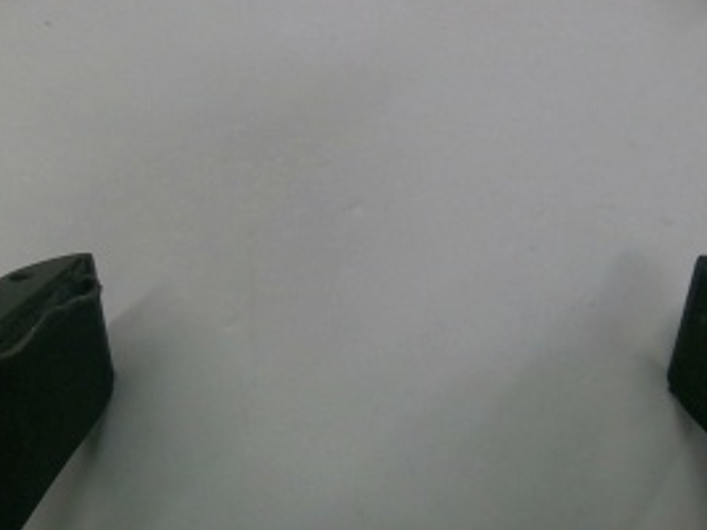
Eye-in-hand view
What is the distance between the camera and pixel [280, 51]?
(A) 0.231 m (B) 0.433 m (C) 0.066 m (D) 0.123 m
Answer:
D
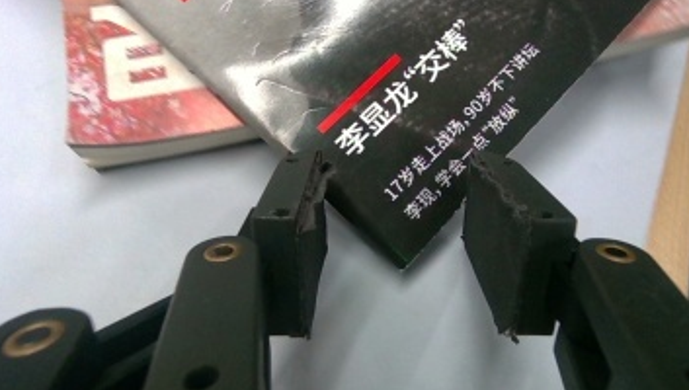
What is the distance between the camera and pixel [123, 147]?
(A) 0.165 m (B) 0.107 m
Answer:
B
